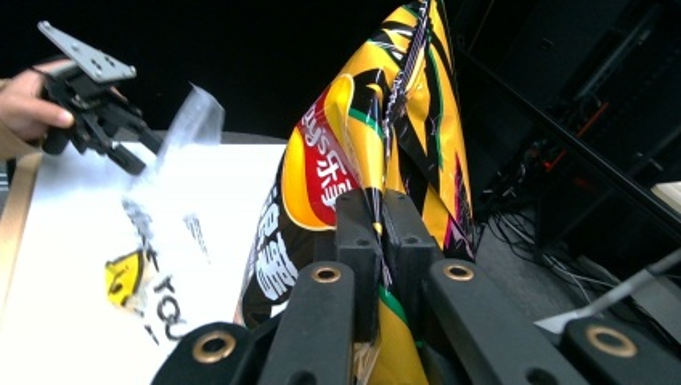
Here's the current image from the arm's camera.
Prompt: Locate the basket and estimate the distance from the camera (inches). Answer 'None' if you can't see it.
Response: None

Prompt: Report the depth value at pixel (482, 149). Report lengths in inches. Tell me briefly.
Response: Its depth is about 63.3 inches.

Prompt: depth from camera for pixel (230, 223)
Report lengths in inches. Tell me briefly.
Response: 19.8 inches or so.

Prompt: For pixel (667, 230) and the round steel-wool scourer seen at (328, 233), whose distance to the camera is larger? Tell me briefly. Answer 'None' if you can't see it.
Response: None

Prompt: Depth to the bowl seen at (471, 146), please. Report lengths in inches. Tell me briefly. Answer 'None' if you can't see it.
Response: None

